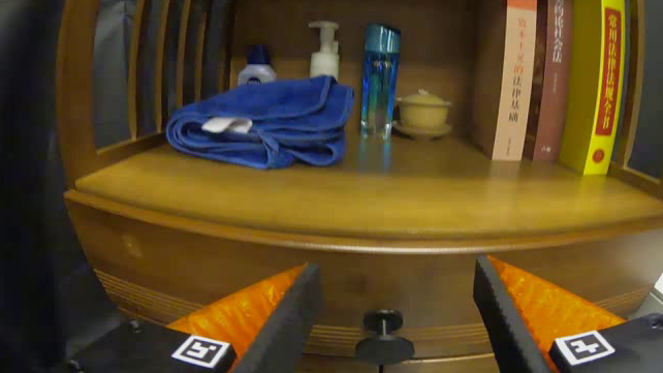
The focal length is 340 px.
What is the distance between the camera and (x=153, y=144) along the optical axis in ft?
1.172

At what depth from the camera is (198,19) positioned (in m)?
0.394

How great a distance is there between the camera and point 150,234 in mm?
217

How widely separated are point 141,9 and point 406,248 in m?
0.360

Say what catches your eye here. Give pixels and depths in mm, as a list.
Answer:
- small white bottle (255, 67): 487 mm
- tall blue bottle (380, 81): 462 mm
- wooden countertop (395, 195): 267 mm
- pump bottle (324, 51): 473 mm
- small lidded cup (422, 112): 448 mm
- folded blue towel (264, 121): 325 mm

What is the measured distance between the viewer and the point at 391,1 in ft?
1.502

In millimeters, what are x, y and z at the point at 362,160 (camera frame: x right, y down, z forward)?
(33, -31, 359)

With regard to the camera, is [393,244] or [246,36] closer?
[393,244]

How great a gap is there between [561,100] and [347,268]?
13.66 inches

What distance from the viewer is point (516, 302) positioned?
10.5 centimetres

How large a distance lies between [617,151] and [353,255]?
33.0 centimetres

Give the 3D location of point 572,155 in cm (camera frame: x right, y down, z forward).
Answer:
(28.6, -3.2, 32.9)

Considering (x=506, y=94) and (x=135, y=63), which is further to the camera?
(x=506, y=94)

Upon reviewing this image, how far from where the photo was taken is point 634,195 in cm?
23.2

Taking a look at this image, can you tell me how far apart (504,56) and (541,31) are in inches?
2.73

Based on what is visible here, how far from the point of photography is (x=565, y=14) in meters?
0.286

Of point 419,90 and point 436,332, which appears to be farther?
point 419,90

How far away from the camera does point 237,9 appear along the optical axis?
48.9cm
